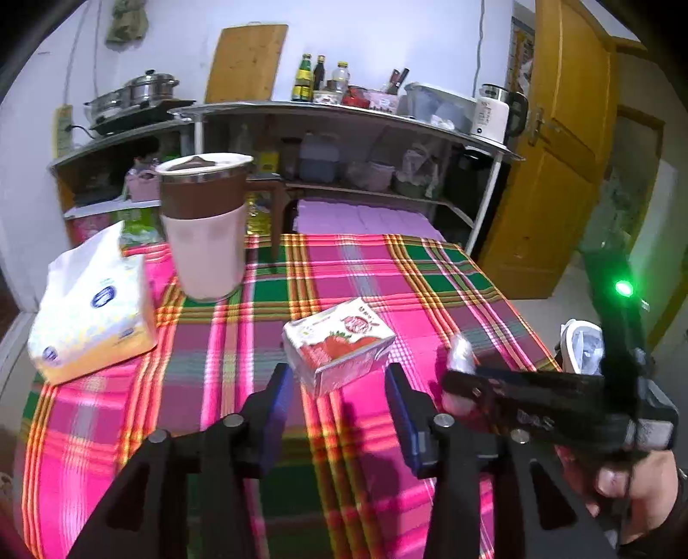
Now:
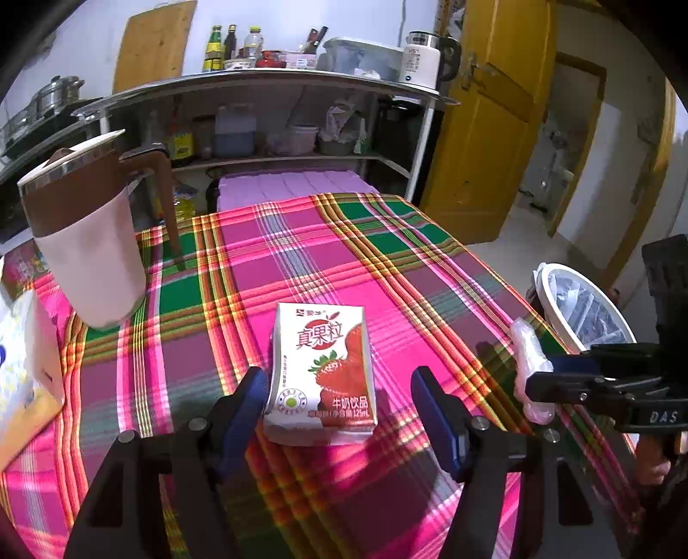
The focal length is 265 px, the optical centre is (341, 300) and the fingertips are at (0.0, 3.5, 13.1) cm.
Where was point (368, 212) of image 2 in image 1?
[428, 256]
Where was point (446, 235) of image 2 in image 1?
[489, 284]
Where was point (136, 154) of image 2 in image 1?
[259, 178]
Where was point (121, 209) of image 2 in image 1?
[241, 216]
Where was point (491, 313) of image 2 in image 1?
[512, 352]
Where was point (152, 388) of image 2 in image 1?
[241, 350]
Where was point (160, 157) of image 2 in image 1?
[278, 185]
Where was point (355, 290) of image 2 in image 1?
[407, 314]
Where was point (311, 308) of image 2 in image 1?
[372, 320]
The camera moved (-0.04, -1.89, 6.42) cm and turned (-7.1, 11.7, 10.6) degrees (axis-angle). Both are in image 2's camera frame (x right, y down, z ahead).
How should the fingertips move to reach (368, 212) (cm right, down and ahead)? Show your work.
Match in image 1: (428, 256)
Lens distortion: small
With the camera's turn undone = (428, 256) rotated by (7.1, -11.7, -10.6) degrees = (361, 214)
Parallax in x = 361 - 368 = -7 px, too small to triangulate
Depth by eye ~ 31.7 cm
Right of the camera ~ 3.5 cm
Down from the camera ~ -11.0 cm
From the fingertips = (right, down, depth) - fingertips = (3.5, -11.0, 31.7) - (0.0, 3.5, 13.1) = (3.5, -14.5, 18.6) cm
Between the fingers? no
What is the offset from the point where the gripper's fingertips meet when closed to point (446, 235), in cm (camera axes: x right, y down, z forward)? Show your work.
Match in image 1: (489, 284)
Lens distortion: too large to triangulate
Depth by eye ~ 30.5 cm
Right of the camera ~ 13.2 cm
Down from the camera ~ -8.1 cm
From the fingertips = (right, down, depth) - fingertips = (13.2, -8.1, 30.5) - (0.0, 3.5, 13.1) = (13.2, -11.6, 17.4) cm
Between the fingers? no
